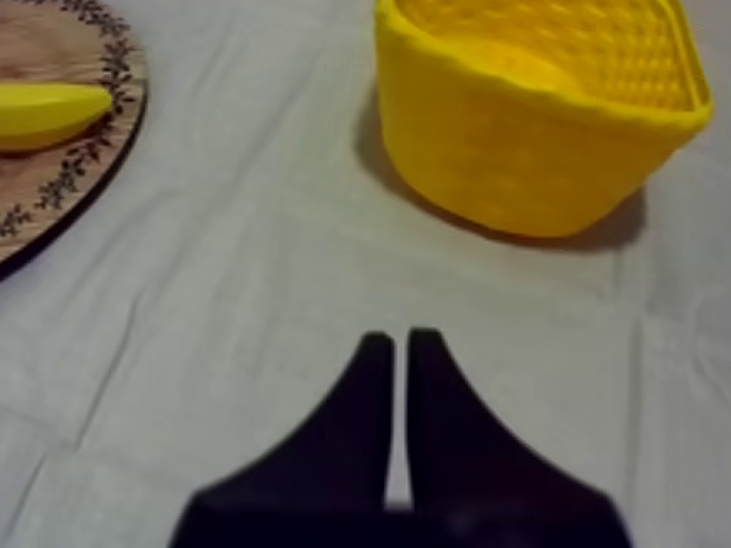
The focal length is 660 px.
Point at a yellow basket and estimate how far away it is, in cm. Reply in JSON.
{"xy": [546, 93], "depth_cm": 27.3}
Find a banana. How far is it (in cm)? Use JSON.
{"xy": [4, 115], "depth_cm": 29.0}
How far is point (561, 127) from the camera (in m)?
0.286
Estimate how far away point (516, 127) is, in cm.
29.0
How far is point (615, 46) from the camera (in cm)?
44.0
